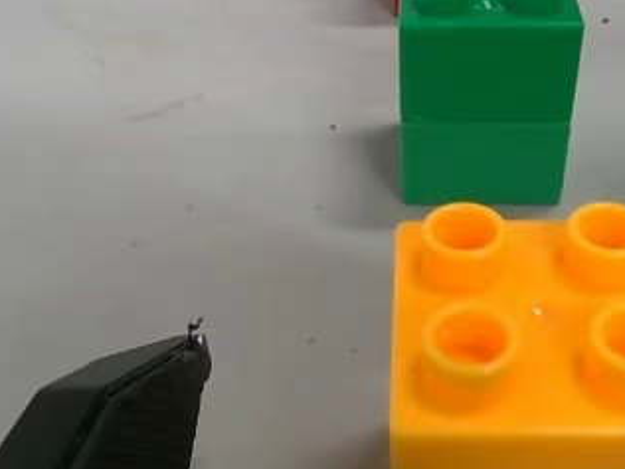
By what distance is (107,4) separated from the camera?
234 millimetres

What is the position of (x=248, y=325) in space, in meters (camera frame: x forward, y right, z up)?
(0.129, -0.010, -0.015)

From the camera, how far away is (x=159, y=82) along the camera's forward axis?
198mm

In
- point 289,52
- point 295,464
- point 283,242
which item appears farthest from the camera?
point 289,52

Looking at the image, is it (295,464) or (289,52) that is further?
(289,52)

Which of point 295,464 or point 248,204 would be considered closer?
point 295,464

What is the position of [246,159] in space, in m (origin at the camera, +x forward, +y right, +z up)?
(0.169, -0.013, 0.015)

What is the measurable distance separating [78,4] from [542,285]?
19.1cm

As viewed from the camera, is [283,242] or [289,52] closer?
[283,242]

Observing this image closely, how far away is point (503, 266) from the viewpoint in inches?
3.24

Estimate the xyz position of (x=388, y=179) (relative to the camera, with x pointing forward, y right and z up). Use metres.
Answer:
(0.159, 0.016, 0.011)

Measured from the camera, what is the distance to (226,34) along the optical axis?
0.708 feet

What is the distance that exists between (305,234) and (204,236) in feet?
0.061

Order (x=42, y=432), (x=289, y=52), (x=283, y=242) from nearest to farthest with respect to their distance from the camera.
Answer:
(x=42, y=432) < (x=283, y=242) < (x=289, y=52)

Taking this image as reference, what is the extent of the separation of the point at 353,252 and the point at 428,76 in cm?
3.4

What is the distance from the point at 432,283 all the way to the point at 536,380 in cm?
1.6

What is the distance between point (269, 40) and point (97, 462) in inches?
6.25

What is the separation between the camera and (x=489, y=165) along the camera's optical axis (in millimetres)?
144

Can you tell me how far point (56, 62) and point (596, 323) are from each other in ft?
0.563

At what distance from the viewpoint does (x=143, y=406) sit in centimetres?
8.0

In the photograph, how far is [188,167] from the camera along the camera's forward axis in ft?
0.551

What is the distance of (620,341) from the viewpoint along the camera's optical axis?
0.075 meters

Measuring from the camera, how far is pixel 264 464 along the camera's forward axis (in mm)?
107
